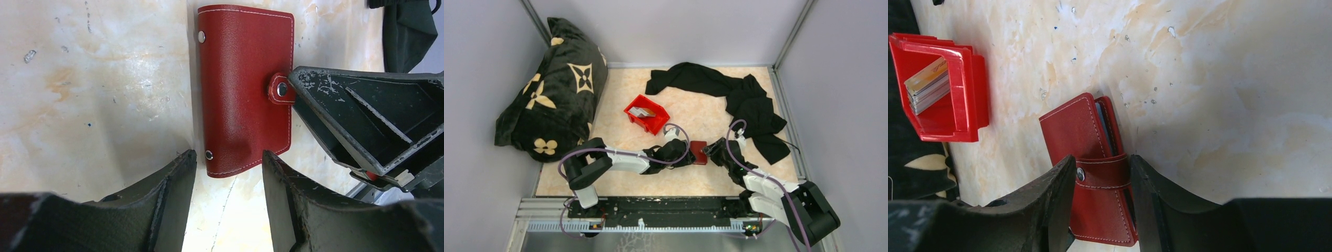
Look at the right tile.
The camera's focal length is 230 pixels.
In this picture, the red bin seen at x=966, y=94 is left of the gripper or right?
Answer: left
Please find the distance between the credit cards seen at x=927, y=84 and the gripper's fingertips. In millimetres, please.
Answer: 300 millimetres
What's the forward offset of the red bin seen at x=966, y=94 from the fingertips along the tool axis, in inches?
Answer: 5.2 inches
